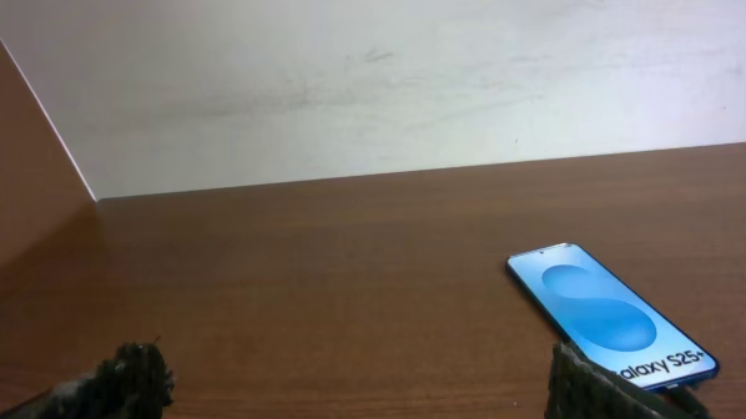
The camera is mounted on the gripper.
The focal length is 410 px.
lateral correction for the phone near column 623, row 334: right
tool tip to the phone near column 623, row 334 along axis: 6.1 inches
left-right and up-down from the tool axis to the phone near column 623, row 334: right: 7.4 inches, down: 5.0 inches
